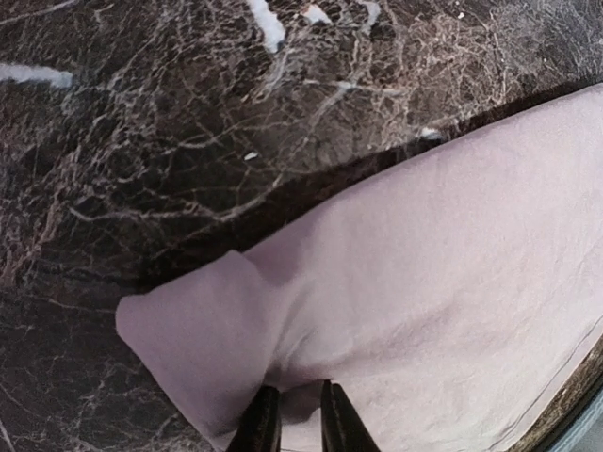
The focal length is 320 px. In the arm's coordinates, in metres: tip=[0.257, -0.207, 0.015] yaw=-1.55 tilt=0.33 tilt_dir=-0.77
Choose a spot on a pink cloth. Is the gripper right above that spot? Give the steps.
Pink cloth: pixel (424, 264)
Where the gripper would land: (301, 398)
Error right in the image: about 0.039 m
Error up in the image: about 0.042 m
Image right, in the arm's axes = (cos(yaw), sin(yaw)) = (cos(-1.55), sin(-1.55)) = (0.021, -1.000)
Image up, in the arm's axes = (-sin(yaw), cos(yaw)) = (1.000, 0.021)
Move = error right * image right + error up * image up = 0.039 * (0.021, -1.000) + 0.042 * (1.000, 0.021) = (0.043, -0.038) m
Target = tip + move = (0.257, -0.207) + (0.043, -0.038) = (0.300, -0.245) m
Length of the move = sqrt(0.043^2 + (-0.038)^2) = 0.057 m
Lined up (within 0.02 m)? 0.057 >= 0.02, so no
